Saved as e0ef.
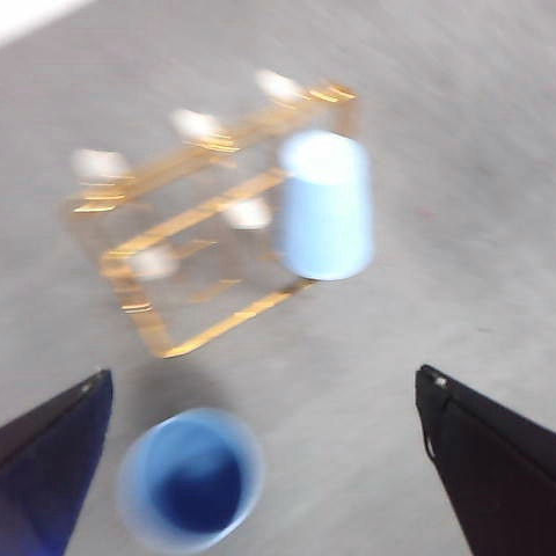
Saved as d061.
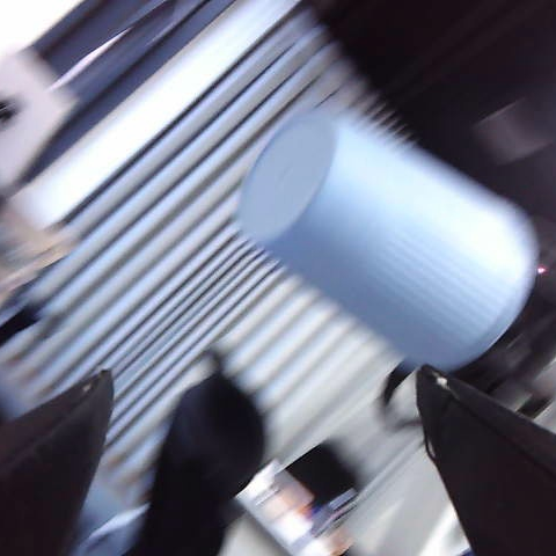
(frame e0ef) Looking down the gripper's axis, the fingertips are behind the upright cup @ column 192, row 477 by 21 centimetres.
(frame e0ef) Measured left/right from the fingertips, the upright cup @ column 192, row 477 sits 5 centimetres left.
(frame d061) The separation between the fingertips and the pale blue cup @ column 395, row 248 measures 9 centimetres.
